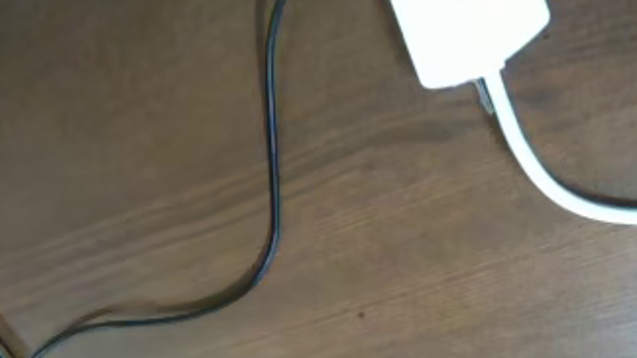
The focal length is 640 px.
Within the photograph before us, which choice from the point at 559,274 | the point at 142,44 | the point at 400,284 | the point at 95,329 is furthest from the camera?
the point at 95,329

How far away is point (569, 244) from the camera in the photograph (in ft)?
1.09

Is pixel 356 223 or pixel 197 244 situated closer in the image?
pixel 356 223

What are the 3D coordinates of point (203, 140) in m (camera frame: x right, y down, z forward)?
(-0.068, -0.022, 0.378)

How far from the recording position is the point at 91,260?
408mm

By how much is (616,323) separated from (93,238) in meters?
0.31

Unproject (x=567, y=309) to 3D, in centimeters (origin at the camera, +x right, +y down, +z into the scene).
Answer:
(13.2, 7.0, 33.6)

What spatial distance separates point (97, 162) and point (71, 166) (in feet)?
0.06

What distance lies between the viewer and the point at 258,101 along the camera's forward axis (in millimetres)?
367

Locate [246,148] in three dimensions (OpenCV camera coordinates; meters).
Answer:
(-0.041, -0.017, 0.372)

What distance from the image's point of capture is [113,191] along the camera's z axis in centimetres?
39.8

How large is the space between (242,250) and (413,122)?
0.409 ft

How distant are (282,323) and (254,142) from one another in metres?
0.11

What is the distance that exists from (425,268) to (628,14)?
0.524 ft

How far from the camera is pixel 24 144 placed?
1.348 feet

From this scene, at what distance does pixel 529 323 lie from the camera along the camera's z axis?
0.34 m

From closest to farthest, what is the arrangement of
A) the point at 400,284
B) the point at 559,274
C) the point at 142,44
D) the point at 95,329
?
the point at 559,274 < the point at 400,284 < the point at 142,44 < the point at 95,329

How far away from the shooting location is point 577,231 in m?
0.33

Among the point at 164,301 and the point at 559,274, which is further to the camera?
the point at 164,301

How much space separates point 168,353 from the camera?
0.40 metres

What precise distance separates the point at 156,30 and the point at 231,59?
4.9 cm

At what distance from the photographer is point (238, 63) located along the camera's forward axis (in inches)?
14.47

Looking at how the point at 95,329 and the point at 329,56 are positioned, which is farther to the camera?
the point at 95,329
